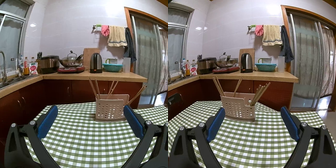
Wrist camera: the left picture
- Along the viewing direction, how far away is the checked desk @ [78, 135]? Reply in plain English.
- It's about 314 mm away.
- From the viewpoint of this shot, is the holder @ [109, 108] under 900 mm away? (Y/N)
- Y.
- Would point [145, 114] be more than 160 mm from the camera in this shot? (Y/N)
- Y.
